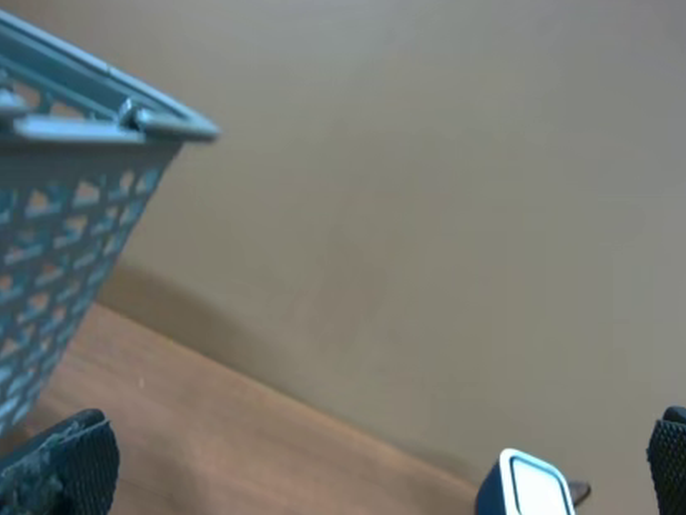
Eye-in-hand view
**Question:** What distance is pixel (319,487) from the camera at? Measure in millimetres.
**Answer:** The camera is 530 mm from pixel (319,487).

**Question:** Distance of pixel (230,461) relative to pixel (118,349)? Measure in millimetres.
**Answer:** Around 184 mm, point to point.

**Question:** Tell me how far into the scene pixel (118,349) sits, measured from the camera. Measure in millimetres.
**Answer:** 599 mm from the camera.

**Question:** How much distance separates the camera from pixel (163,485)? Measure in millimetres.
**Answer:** 449 mm or so.

